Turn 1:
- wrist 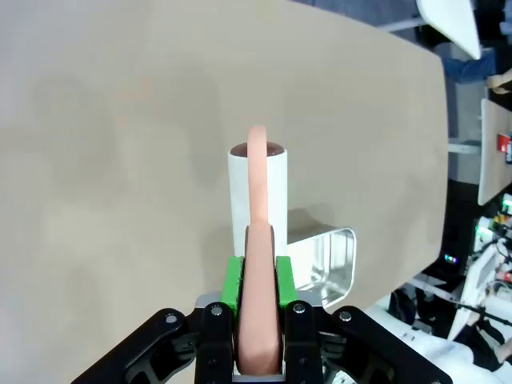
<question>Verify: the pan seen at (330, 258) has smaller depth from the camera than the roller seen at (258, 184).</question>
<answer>No</answer>
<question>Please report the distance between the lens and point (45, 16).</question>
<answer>Roughly 223 millimeters</answer>
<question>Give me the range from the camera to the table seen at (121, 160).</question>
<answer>Roughly 304 millimeters</answer>
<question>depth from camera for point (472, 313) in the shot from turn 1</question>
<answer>Roughly 1632 millimeters</answer>
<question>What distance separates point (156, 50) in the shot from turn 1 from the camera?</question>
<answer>Roughly 301 millimeters</answer>
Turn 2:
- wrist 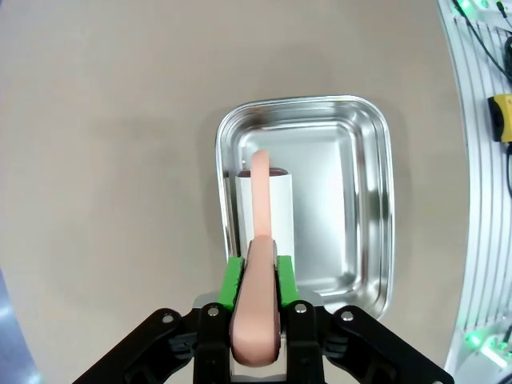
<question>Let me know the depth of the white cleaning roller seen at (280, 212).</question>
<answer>Roughly 212 millimeters</answer>
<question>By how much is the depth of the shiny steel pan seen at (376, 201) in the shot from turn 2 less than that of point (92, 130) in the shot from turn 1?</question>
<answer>58 millimeters</answer>
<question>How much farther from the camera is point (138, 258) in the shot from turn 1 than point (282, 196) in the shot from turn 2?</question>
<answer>119 millimeters</answer>
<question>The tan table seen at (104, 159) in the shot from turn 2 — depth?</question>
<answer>Roughly 262 millimeters</answer>
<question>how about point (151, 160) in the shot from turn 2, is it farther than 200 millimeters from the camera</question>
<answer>Yes</answer>
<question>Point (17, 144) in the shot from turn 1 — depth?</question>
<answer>Roughly 238 millimeters</answer>
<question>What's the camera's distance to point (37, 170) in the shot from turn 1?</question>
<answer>Roughly 256 millimeters</answer>
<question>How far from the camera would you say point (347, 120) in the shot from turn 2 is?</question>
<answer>Roughly 235 millimeters</answer>
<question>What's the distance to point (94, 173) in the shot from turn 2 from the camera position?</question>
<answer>Roughly 264 millimeters</answer>
